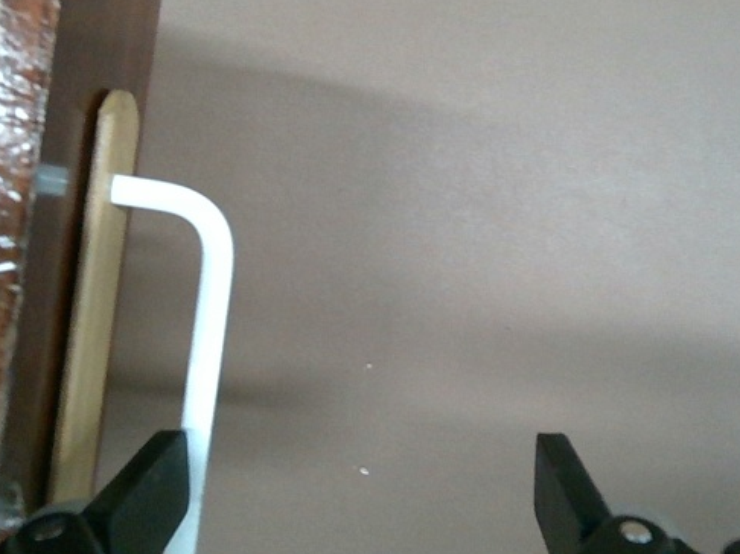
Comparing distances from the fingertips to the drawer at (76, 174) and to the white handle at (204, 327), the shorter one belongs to the white handle.
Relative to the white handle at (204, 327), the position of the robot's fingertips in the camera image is lower.
